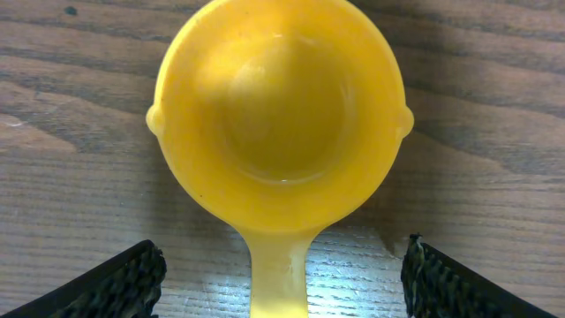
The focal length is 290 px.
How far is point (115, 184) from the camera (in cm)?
11.0
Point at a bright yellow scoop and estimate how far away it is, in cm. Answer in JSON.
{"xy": [278, 115], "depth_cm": 10.2}
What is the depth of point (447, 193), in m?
0.106
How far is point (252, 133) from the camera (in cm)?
10.3
